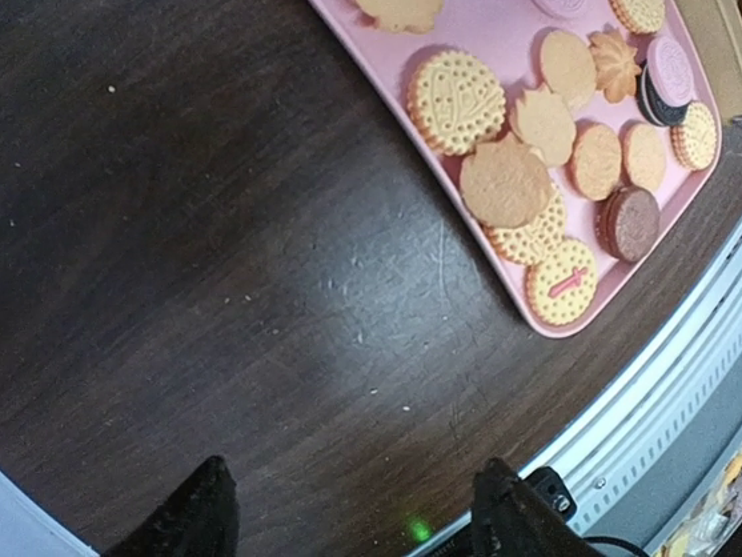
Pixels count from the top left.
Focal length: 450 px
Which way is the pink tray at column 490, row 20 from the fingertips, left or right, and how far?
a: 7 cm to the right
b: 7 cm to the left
a

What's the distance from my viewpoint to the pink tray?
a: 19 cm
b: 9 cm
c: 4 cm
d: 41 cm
a

